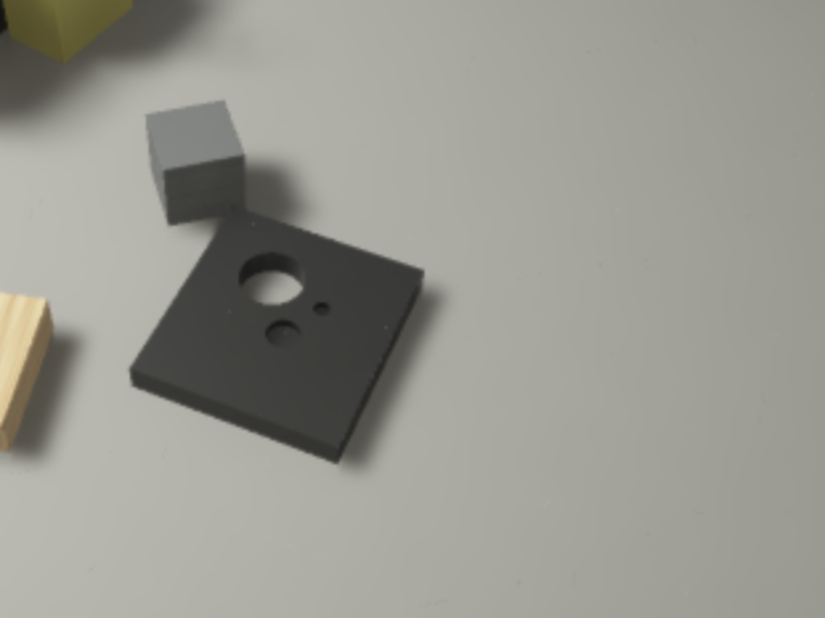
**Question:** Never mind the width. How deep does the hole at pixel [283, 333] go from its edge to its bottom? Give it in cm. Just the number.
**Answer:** 0.5

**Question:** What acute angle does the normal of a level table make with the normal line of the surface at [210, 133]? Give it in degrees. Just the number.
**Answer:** 0

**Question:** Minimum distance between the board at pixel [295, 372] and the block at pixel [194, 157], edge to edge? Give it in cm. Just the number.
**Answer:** 0.7

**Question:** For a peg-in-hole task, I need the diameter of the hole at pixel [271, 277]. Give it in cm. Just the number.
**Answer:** 3.3

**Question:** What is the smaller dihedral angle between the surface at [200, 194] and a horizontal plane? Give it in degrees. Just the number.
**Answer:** 90

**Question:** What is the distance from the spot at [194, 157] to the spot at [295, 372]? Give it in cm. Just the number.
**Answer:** 12.6

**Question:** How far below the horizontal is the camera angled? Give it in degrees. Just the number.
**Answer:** 51

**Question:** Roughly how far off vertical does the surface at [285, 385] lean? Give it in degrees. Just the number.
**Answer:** 90

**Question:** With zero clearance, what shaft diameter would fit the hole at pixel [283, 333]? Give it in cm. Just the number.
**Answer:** 1.7

